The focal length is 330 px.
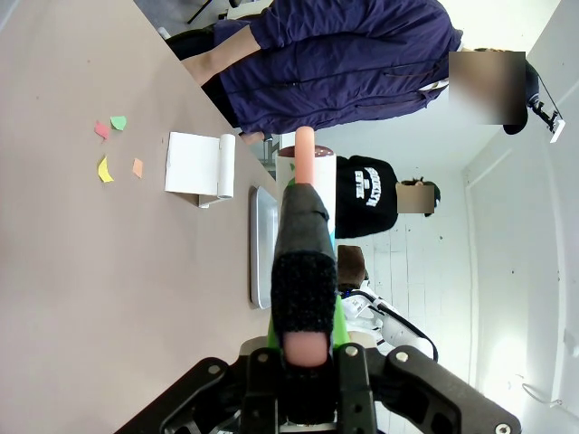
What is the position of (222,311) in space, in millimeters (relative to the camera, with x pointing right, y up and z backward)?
(-163, -171, -695)

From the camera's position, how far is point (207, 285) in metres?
0.633

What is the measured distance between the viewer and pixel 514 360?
9.162 feet

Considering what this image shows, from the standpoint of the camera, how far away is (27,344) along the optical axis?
21.7 centimetres

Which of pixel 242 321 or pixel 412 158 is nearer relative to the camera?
pixel 242 321

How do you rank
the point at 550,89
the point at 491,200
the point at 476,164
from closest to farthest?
the point at 550,89 < the point at 491,200 < the point at 476,164

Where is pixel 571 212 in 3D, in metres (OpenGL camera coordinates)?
(2.412, 0.195, -2.143)

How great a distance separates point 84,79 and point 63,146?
0.284ft

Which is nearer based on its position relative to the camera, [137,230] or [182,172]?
[137,230]

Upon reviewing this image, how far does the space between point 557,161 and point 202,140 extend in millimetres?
3173

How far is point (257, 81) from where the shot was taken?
75.6cm

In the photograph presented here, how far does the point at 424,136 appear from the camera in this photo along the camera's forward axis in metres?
3.507

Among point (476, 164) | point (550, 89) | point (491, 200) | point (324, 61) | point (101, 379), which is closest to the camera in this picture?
point (101, 379)

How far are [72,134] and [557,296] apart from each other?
132.53 inches

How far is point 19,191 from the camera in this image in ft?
0.719

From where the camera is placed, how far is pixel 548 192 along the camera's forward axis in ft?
8.092

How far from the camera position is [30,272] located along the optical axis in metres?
0.232

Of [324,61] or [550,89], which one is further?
[550,89]

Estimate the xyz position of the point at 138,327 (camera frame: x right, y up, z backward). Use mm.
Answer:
(-216, -129, -402)

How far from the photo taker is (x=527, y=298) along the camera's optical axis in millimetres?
2733

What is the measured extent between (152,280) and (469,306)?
4.285 meters

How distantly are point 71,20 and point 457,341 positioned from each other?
4526mm

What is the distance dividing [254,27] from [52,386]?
29.92 inches
